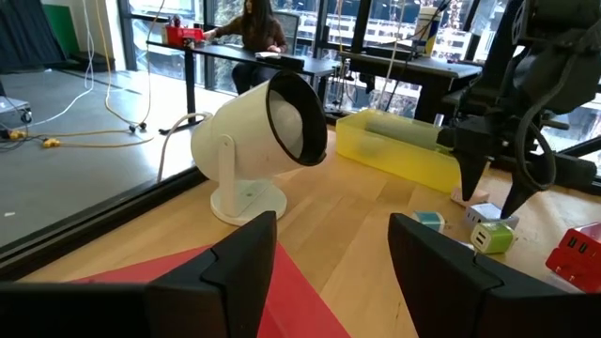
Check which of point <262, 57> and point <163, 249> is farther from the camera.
point <262, 57>
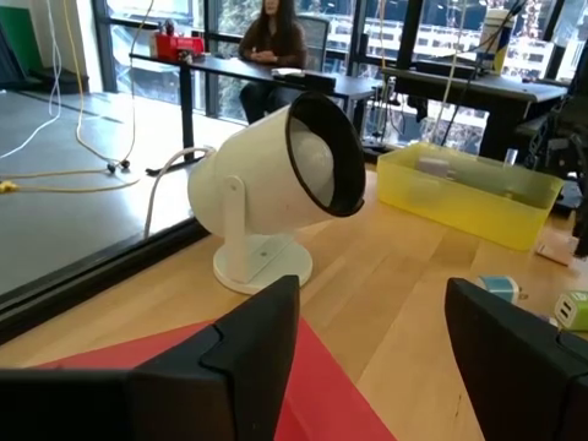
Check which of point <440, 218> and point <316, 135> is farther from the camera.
point <440, 218>
